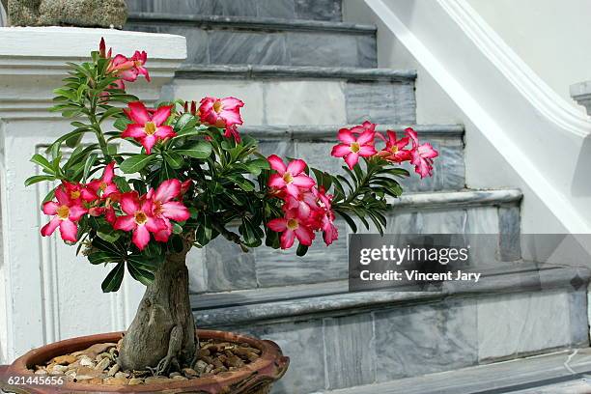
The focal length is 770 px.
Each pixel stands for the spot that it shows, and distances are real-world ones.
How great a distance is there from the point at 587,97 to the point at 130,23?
1.37 meters

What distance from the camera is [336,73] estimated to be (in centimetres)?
230

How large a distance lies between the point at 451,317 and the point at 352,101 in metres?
0.85

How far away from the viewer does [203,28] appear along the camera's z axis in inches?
97.2

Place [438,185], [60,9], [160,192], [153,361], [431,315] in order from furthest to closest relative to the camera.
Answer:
1. [438,185]
2. [431,315]
3. [60,9]
4. [153,361]
5. [160,192]

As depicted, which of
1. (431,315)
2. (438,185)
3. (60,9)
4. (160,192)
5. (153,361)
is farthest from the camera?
(438,185)

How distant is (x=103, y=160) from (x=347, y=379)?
801 mm

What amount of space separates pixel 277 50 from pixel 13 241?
4.68ft

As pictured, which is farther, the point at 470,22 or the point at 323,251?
the point at 470,22

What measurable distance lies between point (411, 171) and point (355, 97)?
375mm

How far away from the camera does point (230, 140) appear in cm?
101

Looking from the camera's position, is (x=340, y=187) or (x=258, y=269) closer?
(x=340, y=187)

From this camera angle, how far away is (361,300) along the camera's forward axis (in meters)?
1.60

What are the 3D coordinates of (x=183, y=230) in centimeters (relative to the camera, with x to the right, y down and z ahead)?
(-15, 4, 101)

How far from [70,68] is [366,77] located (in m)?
1.22

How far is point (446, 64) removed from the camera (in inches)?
95.3

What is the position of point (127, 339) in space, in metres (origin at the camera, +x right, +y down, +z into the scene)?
(-0.25, 0.21, 1.13)

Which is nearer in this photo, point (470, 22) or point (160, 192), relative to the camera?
point (160, 192)

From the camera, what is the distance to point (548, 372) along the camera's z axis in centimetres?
166

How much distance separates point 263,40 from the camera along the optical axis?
8.35 ft

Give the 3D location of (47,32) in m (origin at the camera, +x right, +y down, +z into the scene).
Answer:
(-0.42, -0.28, 1.29)

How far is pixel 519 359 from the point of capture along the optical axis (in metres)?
1.78

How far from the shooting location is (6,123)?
1325mm
